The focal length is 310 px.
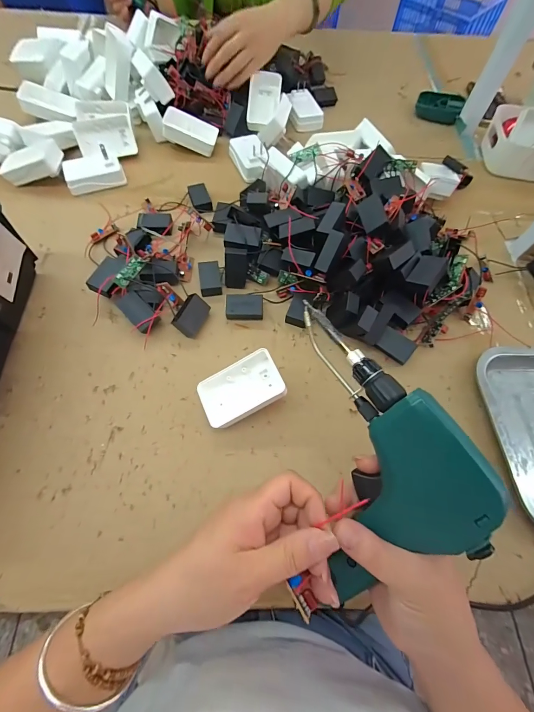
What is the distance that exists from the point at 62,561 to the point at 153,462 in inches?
4.39

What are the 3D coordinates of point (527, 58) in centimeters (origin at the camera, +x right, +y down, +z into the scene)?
(62.1, -70.9, 74.9)

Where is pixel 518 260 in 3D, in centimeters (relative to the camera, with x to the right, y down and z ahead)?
(38.8, -14.7, 48.4)

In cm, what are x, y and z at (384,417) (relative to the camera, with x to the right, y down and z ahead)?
(7.7, 4.1, 20.7)

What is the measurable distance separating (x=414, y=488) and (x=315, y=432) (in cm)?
15.4

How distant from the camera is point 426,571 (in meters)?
0.195

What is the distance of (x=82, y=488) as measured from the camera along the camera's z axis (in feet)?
1.041

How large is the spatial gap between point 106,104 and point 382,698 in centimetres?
86.1

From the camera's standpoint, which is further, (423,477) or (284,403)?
(284,403)

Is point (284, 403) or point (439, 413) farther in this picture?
point (284, 403)

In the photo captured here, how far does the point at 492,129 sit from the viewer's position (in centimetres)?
58.4

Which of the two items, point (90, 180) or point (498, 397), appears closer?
point (498, 397)

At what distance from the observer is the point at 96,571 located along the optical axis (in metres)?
0.288

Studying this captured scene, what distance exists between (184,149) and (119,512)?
0.594 metres

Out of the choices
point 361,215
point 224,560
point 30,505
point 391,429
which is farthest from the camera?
point 361,215

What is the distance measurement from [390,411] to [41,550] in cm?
33.7

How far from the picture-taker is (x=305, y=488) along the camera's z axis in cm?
20.7

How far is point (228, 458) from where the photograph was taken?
13.30 inches

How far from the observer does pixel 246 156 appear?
53.0 cm

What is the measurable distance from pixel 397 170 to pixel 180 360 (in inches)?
16.64

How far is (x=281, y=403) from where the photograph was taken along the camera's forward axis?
367mm

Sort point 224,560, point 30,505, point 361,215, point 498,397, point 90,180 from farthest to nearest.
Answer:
1. point 90,180
2. point 361,215
3. point 498,397
4. point 30,505
5. point 224,560

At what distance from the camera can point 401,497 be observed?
207 mm
